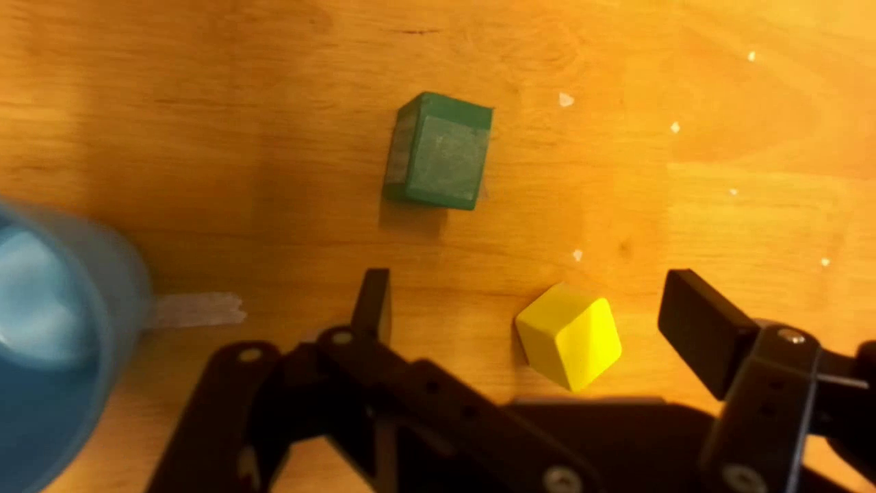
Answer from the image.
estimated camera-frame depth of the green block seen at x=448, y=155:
19.1cm
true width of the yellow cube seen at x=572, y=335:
4.8cm
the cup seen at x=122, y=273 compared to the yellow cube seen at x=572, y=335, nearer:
the cup
